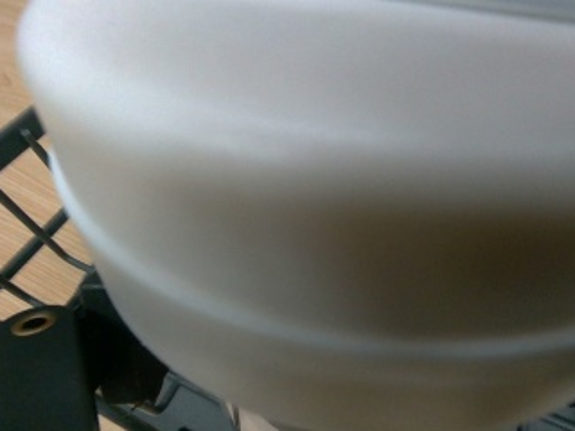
From this vantage point, how far off is the spot at pixel (49, 182)?
Around 251 millimeters.
How distant is the spot at pixel (70, 252) from the spot at pixel (49, 342)?
Approximately 173 millimeters.
what is distance of the spot at pixel (70, 252) to the camera
The camera is 218 millimeters from the spot at pixel (70, 252).
Let me know the depth of the spot at pixel (49, 342).
The spot at pixel (49, 342) sits about 64 millimeters away.
Distance from the spot at pixel (49, 182) to the spot at pixel (51, 189)?
My estimate is 7 millimeters.
From the camera's viewpoint, is the spot at pixel (51, 189) closer in than the spot at pixel (4, 304)?
No.
